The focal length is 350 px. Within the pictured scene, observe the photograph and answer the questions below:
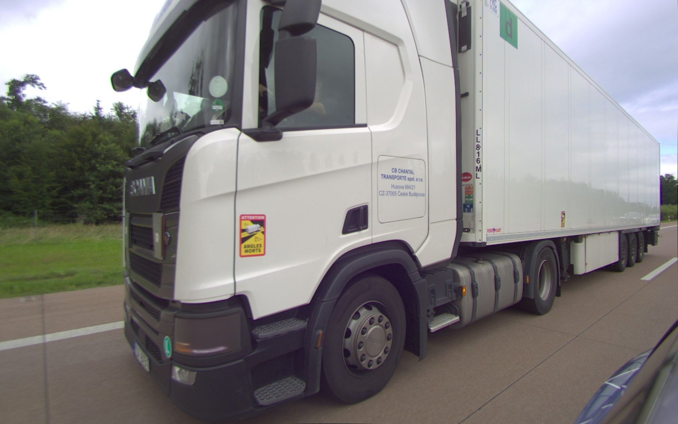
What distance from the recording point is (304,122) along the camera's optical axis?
2.56 meters

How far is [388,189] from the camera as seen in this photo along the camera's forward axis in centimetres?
293

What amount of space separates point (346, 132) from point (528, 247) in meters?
3.80

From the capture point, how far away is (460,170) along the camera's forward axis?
3.63 m

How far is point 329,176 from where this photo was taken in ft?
8.41

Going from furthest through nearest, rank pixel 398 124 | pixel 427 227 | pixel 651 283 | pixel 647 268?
pixel 647 268, pixel 651 283, pixel 427 227, pixel 398 124

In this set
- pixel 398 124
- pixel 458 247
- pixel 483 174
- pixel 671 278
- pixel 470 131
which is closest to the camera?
pixel 398 124

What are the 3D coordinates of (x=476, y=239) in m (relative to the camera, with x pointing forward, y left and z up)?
(4.06, -1.64, -0.35)

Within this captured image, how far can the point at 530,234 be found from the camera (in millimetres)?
4551

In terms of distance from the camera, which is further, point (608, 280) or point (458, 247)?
point (608, 280)

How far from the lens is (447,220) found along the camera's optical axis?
3.44 metres

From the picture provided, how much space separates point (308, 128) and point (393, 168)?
0.82m

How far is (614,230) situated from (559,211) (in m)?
3.98

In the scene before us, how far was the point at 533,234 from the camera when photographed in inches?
189

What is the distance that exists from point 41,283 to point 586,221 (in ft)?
33.4

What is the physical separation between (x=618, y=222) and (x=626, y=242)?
130 centimetres

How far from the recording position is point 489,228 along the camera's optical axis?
399cm

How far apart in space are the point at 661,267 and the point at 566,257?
509cm

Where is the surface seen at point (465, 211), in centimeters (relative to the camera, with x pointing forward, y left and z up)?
(369, -139, -3)

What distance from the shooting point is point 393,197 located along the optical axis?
2972 mm

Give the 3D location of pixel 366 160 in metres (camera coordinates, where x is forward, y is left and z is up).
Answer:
(2.79, -0.25, 0.36)

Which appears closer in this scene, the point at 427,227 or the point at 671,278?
the point at 427,227

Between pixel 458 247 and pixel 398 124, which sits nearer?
pixel 398 124
